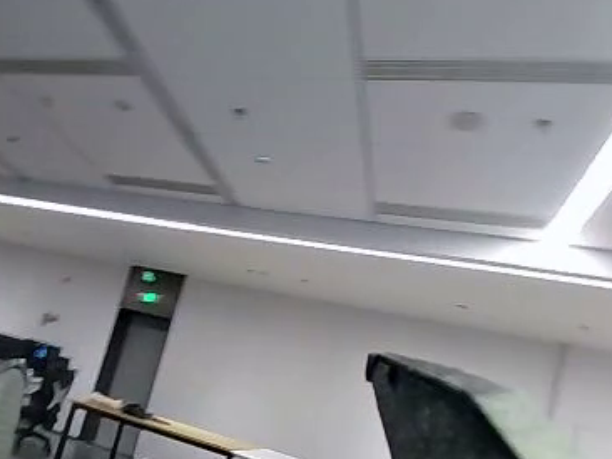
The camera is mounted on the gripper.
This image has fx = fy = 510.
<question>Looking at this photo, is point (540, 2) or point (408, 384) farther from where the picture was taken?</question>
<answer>point (540, 2)</answer>
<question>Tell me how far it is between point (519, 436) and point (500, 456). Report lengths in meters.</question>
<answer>0.004 m</answer>
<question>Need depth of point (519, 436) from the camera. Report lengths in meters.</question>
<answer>0.066 m</answer>
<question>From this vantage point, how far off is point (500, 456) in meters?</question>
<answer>0.065 m</answer>
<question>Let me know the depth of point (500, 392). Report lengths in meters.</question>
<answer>0.075 m</answer>
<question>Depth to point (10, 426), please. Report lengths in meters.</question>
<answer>0.079 m</answer>
